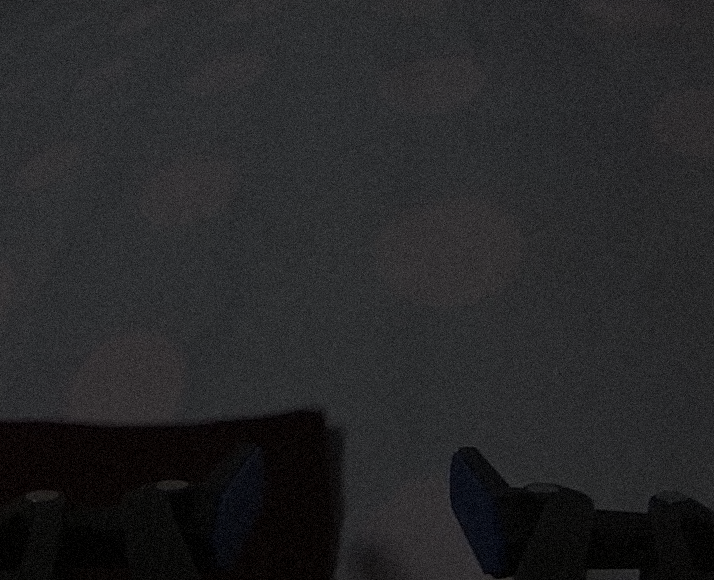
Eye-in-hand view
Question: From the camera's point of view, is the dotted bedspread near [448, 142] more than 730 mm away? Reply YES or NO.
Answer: NO.

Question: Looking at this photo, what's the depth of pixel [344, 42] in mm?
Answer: Close to 449 mm.

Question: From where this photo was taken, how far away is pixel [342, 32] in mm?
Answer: Looks like 462 mm.

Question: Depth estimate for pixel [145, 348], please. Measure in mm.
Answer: It's 293 mm away.

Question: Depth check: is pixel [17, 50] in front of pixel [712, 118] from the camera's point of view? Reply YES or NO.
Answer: NO.

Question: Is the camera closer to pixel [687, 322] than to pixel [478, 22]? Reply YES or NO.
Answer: YES.

